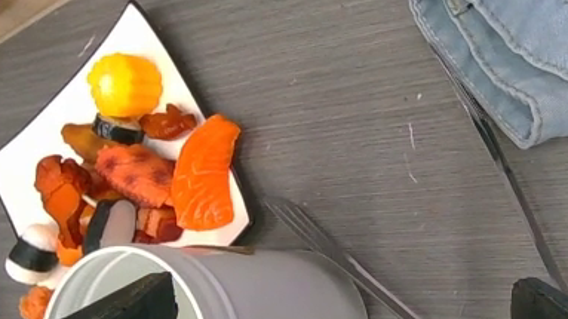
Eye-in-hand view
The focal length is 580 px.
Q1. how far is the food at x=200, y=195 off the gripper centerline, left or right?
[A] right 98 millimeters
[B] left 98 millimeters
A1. [B] left 98 millimeters

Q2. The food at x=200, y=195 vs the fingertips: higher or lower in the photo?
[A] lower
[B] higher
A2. [B] higher

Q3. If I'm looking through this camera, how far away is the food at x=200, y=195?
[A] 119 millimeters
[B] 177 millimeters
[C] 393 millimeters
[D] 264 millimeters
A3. [C] 393 millimeters

